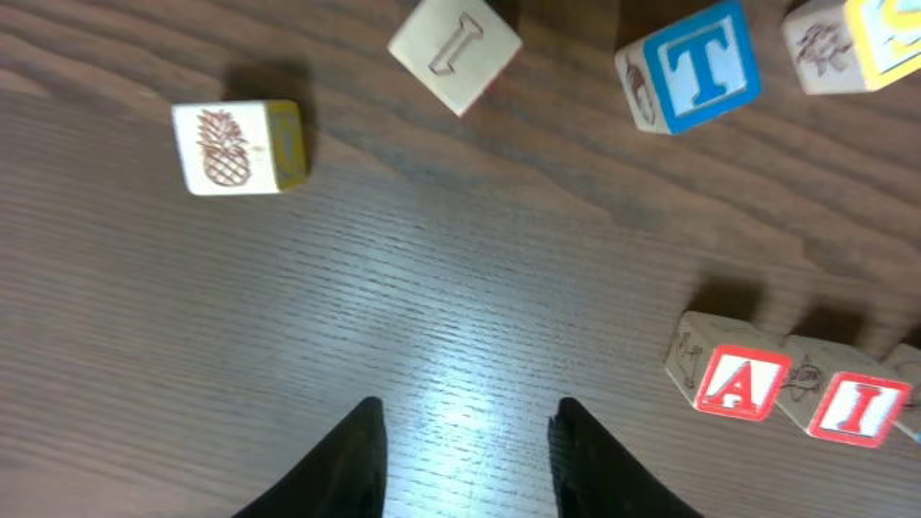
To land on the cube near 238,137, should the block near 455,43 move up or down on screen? Down.
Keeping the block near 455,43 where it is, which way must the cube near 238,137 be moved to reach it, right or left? Right.
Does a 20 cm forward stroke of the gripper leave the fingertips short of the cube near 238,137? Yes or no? No.
